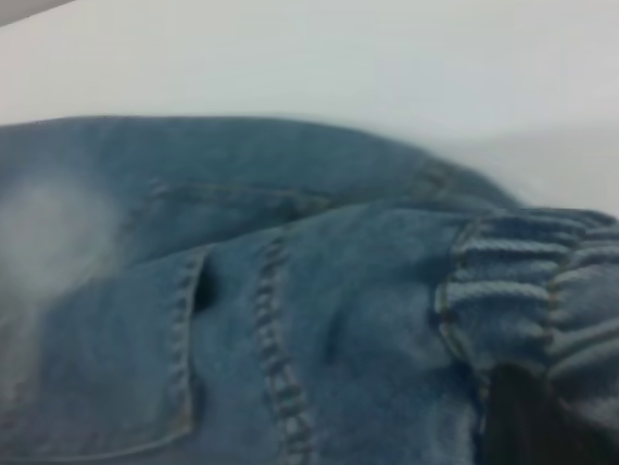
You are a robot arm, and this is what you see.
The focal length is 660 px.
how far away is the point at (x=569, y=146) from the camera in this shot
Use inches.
9.2
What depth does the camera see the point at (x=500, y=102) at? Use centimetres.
25.5
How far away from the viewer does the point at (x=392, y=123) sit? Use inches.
11.1
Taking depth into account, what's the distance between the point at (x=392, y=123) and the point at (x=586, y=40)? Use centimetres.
8.0
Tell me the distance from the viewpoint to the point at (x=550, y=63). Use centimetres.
24.8
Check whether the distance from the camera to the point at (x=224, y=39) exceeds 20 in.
no
